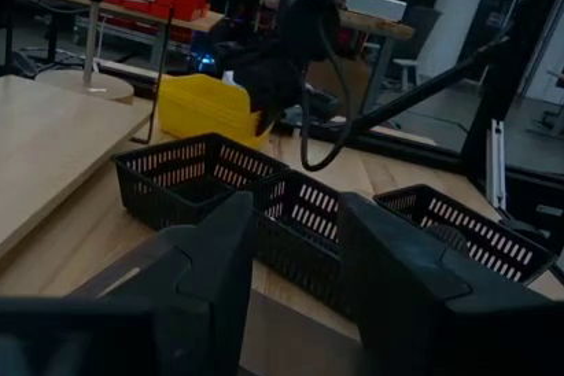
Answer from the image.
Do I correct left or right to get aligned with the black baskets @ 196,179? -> Left
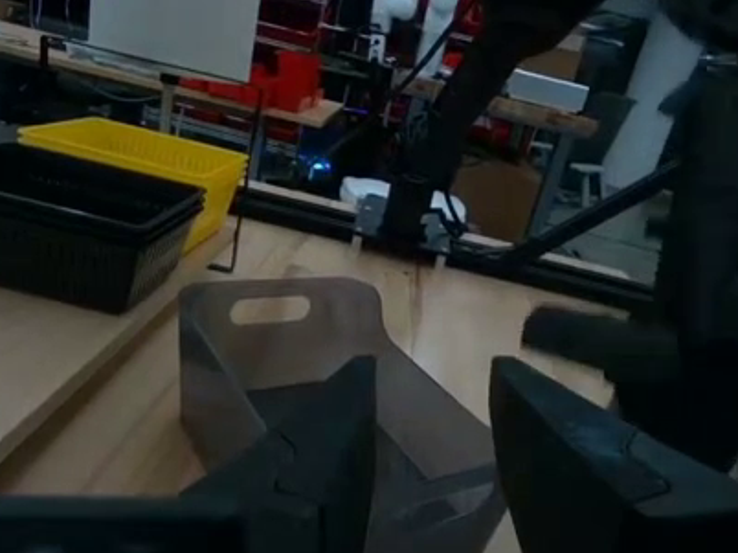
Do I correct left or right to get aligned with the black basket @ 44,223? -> Left
